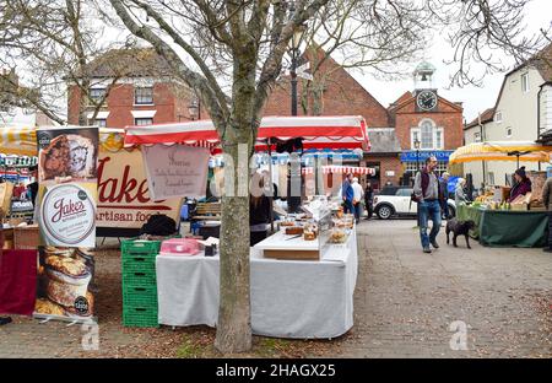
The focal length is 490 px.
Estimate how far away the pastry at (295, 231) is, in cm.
591.4
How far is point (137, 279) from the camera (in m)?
5.562
